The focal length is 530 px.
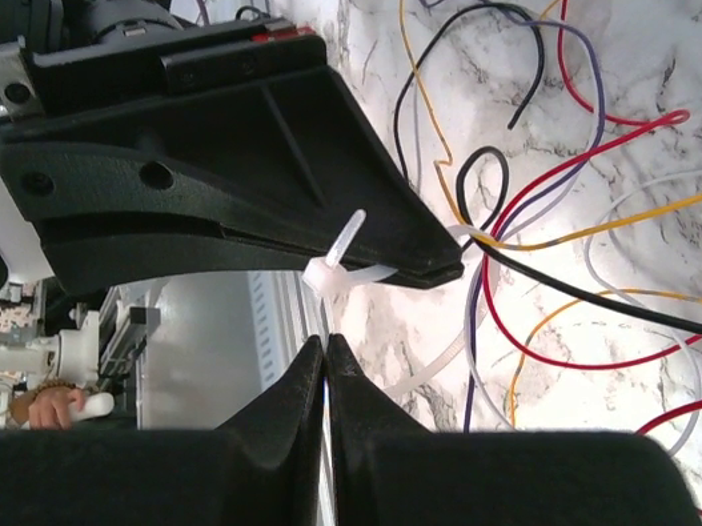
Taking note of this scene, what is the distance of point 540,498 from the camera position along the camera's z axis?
31 millimetres

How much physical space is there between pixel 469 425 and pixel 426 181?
14.0 cm

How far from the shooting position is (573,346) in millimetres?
224

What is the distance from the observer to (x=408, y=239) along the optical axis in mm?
130

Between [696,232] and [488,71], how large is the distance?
14.0 centimetres

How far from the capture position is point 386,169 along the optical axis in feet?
0.478

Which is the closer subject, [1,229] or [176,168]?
[176,168]

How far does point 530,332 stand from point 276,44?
16.7cm

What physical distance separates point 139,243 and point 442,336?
0.600 ft

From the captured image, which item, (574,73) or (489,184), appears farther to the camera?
(489,184)

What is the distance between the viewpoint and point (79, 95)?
143 millimetres

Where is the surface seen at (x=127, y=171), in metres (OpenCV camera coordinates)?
(-0.057, -0.024, 0.133)

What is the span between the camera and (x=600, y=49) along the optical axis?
9.14 inches

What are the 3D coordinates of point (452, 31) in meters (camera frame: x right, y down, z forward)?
(0.059, -0.135, 0.311)

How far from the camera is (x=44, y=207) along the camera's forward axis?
0.139 metres

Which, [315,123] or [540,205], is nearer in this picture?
[315,123]

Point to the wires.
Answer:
(482, 236)

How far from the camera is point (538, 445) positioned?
0.108 ft
